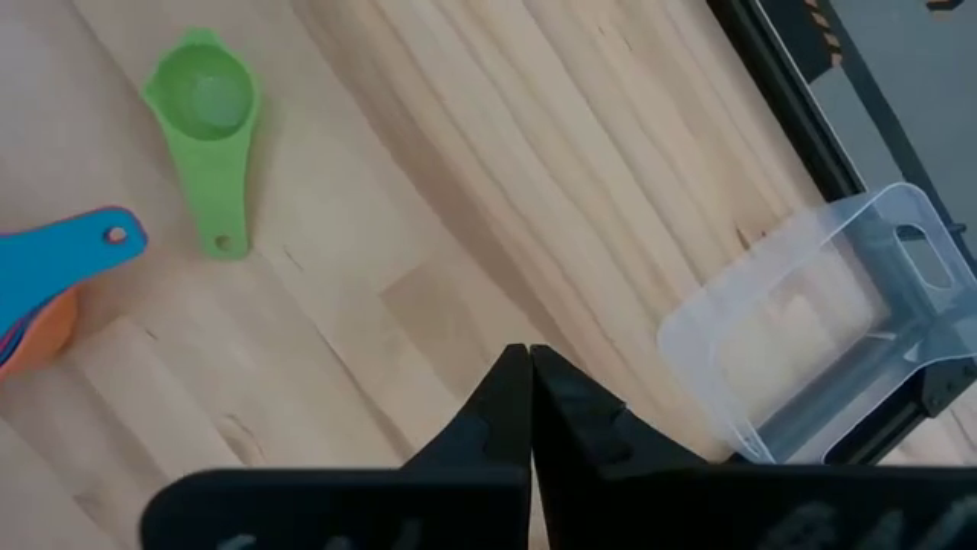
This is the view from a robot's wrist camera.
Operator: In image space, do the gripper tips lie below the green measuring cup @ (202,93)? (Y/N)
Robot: Y
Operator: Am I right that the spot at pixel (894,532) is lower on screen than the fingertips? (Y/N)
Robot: Y
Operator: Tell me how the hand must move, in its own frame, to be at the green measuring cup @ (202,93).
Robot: left 18.8 cm, then up 5.5 cm, then forward 23.4 cm
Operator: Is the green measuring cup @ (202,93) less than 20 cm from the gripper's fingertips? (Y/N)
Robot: N
